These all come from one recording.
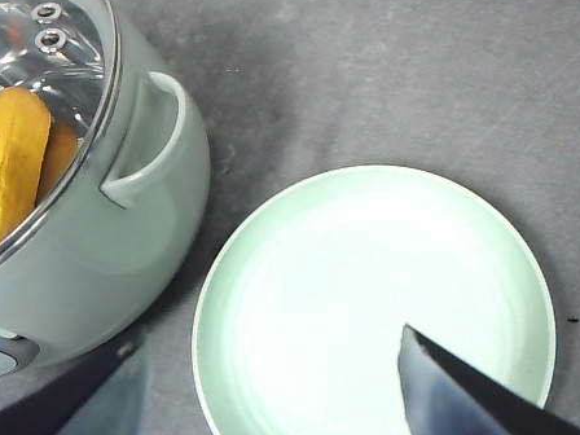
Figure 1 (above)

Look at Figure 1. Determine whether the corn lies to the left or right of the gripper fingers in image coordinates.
left

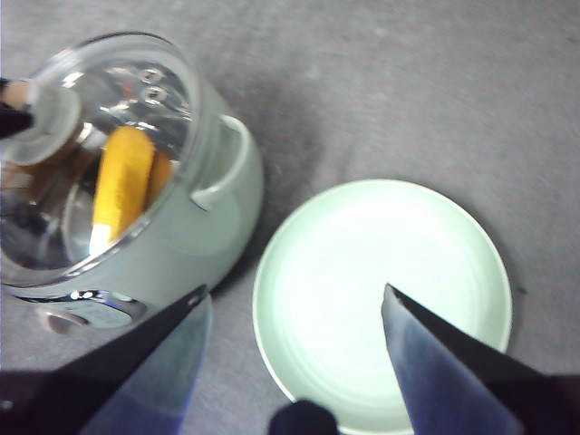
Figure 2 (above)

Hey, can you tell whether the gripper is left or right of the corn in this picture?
right

